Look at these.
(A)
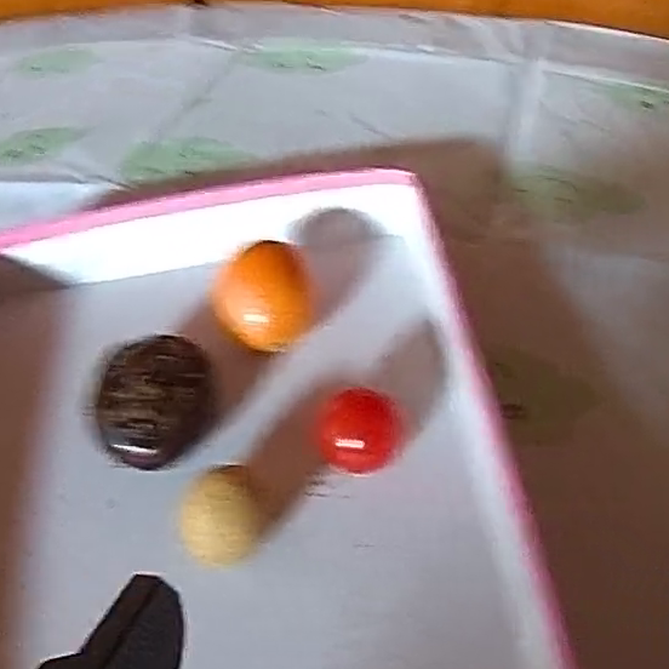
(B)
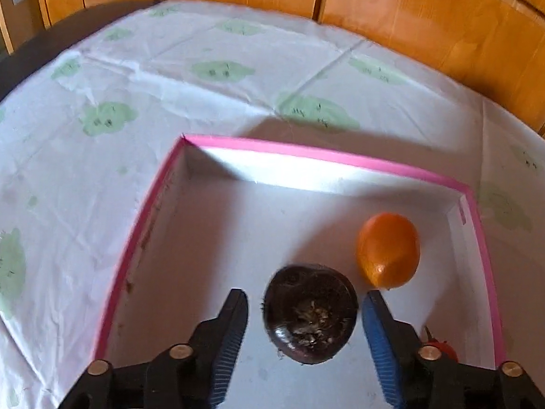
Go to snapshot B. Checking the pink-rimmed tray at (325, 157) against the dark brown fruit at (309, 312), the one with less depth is the dark brown fruit.
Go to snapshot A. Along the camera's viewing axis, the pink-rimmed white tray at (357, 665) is 184 millimeters out.
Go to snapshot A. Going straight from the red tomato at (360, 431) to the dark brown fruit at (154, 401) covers 63 millimeters.
